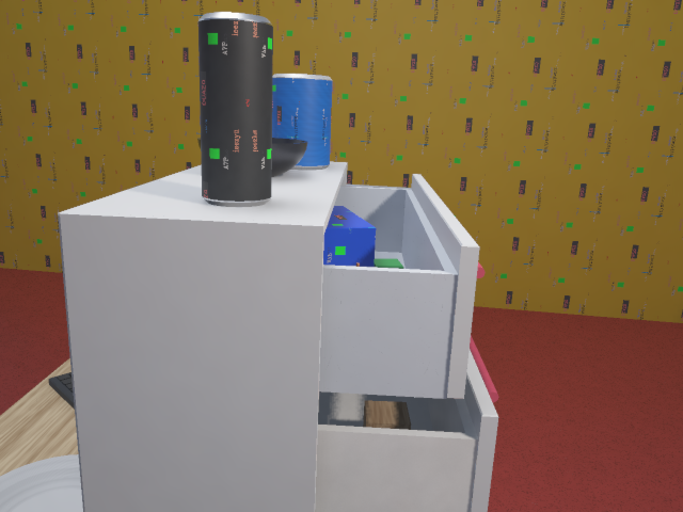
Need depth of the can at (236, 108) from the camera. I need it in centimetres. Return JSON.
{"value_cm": 40.2}
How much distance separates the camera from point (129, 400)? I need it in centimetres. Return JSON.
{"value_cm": 40.3}
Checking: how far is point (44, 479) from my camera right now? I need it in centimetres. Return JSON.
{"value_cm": 67.8}
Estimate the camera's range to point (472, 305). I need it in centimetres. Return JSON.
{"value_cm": 38.7}
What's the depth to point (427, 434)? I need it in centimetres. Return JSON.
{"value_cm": 41.8}
